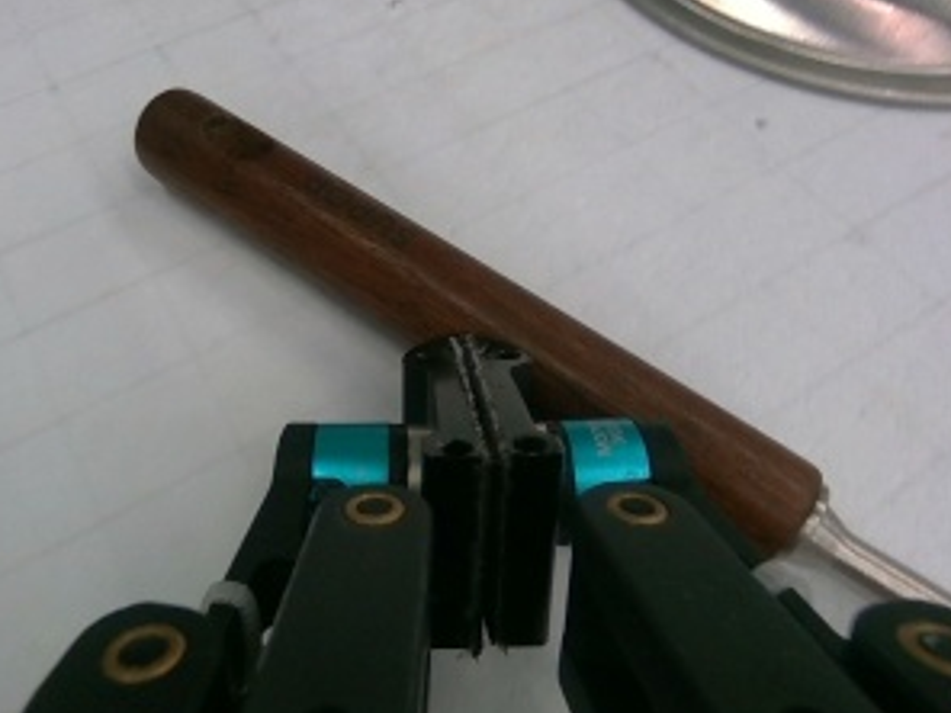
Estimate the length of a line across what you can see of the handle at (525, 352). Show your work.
True span ~ 12.3 cm
Edge pixels: (139, 117), (803, 522)
Apparent span = sqrt((803 - 139)**2 + (522 - 117)**2) = 778 px
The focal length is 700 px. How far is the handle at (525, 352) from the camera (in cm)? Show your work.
Depth = focal length * true span / apparent span = 700 * 12.3 / 778 = 11.1 cm
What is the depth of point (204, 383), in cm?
11.7
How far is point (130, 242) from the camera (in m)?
0.131
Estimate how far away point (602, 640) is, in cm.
6.5
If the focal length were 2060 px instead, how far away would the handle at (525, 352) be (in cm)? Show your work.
Depth = focal length * true span / apparent span = 2060 * 12.3 / 778 = 32.6 cm
